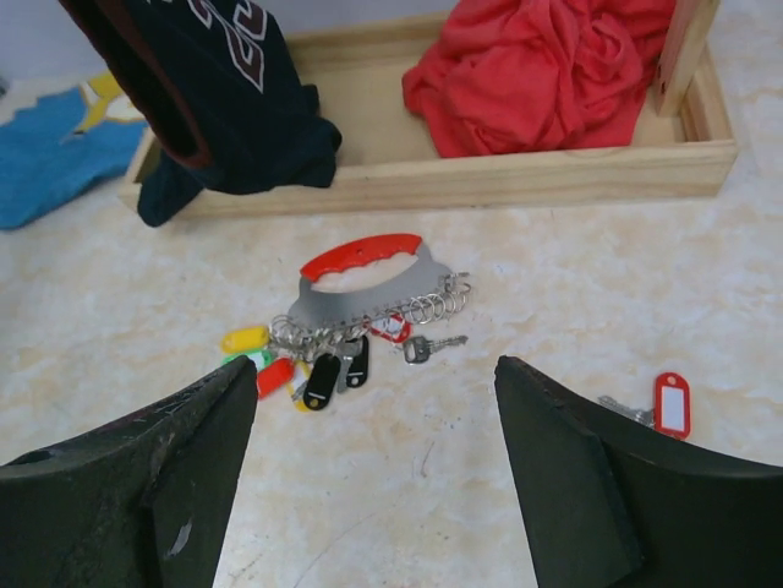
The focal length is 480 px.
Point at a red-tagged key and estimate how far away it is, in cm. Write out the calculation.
Location: (673, 391)
Edge pixels: (655, 406), (689, 406)
Apparent size = 689 - 655 = 34 px
Actual size ≈ 2.2 cm
Distance = focal length · actual size / apparent size = 480 · 2.2 / 34 = 31.1 cm
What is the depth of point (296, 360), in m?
0.412
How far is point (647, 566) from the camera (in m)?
0.068
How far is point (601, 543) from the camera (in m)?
0.080
